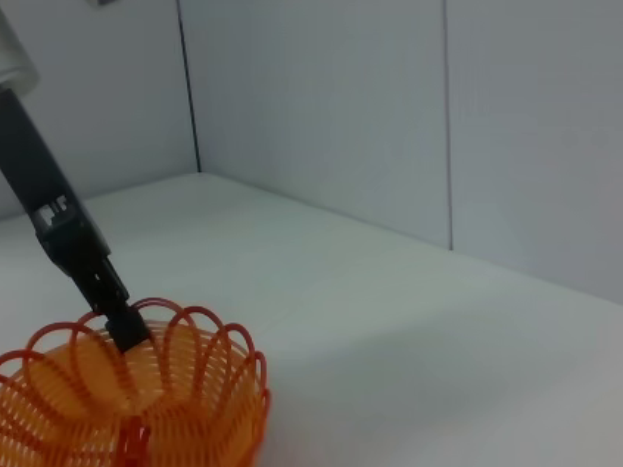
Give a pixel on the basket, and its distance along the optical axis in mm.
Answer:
(114, 466), 398 mm

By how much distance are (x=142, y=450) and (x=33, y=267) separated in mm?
360

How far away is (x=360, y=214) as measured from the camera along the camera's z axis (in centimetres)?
74.9

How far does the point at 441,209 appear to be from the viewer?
66.4cm

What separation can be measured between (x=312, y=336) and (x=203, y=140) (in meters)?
0.44

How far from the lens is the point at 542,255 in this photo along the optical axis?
0.59 m

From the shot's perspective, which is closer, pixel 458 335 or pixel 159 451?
pixel 159 451

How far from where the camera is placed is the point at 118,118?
0.91 m

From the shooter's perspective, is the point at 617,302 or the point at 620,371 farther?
the point at 617,302

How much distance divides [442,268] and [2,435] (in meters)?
0.35

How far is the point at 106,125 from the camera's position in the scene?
0.90 m

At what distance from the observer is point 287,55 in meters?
0.77

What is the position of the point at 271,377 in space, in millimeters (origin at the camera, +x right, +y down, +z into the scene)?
(-23, 82, 504)

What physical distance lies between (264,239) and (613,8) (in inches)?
13.24

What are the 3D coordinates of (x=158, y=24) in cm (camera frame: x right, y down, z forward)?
(-15.8, -21.5, 91.2)

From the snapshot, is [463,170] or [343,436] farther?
[463,170]

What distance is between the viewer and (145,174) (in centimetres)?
94.0

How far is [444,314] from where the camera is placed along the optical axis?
56.6 cm
